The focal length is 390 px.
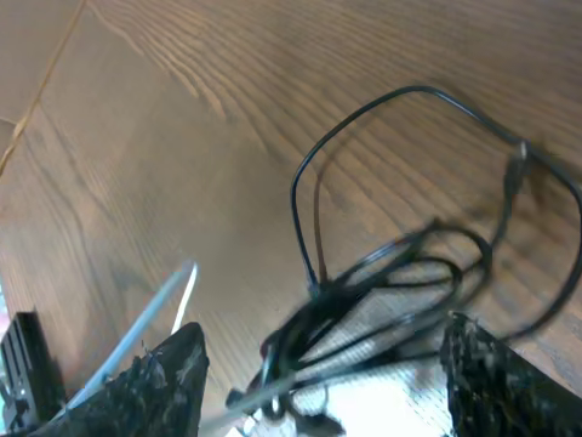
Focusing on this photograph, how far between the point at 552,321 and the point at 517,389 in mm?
168

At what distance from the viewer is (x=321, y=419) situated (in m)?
0.268

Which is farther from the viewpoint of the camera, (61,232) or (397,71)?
(61,232)

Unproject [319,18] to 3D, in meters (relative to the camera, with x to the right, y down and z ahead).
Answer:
(0.026, -0.177, 0.346)

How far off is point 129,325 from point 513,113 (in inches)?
16.01

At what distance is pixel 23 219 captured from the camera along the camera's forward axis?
674 millimetres

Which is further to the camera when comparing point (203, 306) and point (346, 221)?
point (203, 306)

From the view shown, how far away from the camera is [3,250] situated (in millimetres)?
702

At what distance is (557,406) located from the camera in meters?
0.059

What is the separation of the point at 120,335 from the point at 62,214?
249mm

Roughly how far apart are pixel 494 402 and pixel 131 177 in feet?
1.592

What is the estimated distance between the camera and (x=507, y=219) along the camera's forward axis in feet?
0.722

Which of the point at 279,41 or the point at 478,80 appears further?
the point at 279,41

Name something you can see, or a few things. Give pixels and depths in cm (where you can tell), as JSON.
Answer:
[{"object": "black cable", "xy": [416, 89]}, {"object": "cardboard wall", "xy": [3, 84], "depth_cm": 71.9}, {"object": "white cable", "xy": [152, 310]}]

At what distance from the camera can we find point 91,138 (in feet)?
1.895

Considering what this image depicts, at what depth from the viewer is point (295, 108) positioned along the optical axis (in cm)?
34.2

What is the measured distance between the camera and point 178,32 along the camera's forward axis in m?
0.489

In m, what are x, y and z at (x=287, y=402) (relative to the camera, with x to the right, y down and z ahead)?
(-0.002, 0.134, 0.287)
